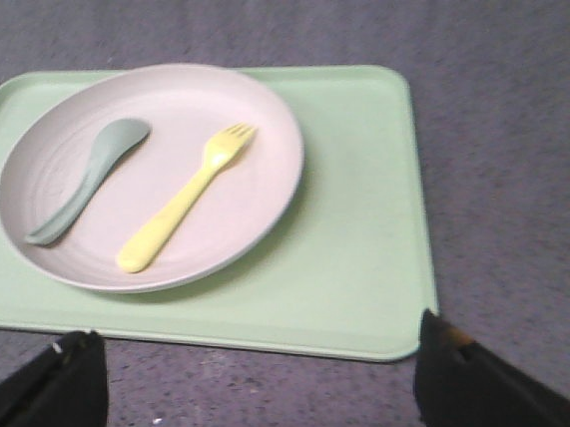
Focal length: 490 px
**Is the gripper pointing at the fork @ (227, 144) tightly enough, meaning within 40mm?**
yes

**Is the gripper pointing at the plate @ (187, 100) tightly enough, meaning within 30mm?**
no

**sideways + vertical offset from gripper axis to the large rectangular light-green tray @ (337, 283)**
right 53mm, down 71mm

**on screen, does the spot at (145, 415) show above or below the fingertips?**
below

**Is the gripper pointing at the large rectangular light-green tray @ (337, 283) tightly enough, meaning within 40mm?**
no

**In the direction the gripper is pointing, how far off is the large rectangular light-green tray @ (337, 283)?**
about 181mm

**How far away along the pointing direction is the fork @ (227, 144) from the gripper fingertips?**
about 280mm

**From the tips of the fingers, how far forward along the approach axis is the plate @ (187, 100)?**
about 337mm

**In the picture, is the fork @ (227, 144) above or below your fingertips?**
above

